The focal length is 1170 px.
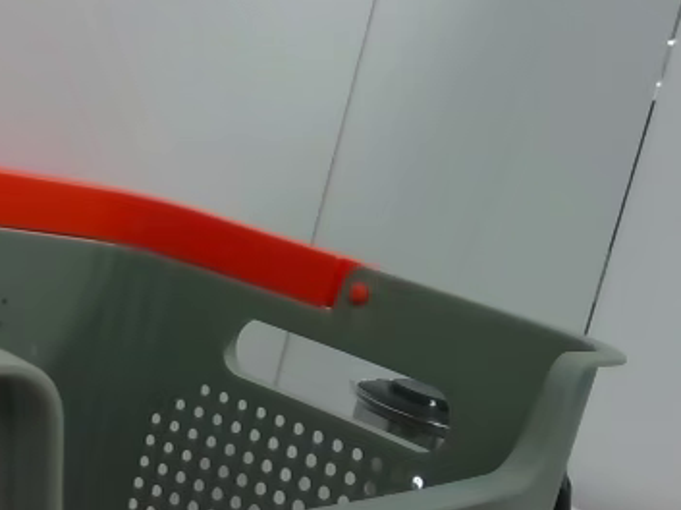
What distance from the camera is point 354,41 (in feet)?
2.20

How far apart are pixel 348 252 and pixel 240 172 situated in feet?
0.40

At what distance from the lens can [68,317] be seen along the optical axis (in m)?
0.52

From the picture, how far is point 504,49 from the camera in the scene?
2.640ft

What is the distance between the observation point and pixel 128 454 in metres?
0.53

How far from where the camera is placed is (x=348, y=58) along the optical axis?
672 mm

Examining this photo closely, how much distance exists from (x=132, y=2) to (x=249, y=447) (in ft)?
0.68

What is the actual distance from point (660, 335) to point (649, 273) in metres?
0.05

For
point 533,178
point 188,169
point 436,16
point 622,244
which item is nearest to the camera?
point 188,169

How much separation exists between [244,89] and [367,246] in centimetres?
16.3

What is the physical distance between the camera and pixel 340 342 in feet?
1.60

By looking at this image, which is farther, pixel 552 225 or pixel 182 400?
pixel 552 225

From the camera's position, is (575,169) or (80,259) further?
(575,169)

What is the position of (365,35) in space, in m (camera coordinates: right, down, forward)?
(0.014, -0.126, 0.678)

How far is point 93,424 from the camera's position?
0.53 metres

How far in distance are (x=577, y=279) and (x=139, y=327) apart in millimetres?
549

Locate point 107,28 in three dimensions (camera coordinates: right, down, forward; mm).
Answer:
(-105, -102, 524)

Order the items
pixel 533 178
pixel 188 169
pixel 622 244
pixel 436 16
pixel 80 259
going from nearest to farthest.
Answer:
pixel 80 259 → pixel 188 169 → pixel 436 16 → pixel 533 178 → pixel 622 244

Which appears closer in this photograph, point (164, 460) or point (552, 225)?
point (164, 460)

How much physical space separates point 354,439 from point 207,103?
0.656 ft

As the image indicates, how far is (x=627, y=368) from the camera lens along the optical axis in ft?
3.29

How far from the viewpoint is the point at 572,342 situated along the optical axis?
0.42 m

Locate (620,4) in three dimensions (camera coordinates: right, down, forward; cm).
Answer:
(21.5, -19.3, 92.2)
